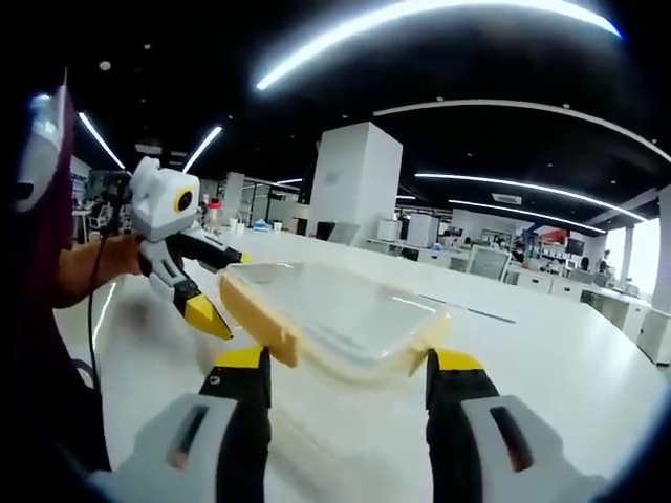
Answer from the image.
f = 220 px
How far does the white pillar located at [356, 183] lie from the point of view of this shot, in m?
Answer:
3.18m
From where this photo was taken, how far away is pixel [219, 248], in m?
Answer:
0.24m
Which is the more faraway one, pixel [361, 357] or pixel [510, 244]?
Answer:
pixel [510, 244]
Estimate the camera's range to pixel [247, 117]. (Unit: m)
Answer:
3.24m
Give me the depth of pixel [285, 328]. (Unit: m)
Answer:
0.11m
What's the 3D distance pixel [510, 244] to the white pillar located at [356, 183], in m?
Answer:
4.83m
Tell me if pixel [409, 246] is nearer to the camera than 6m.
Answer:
yes
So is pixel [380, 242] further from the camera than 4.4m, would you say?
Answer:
no
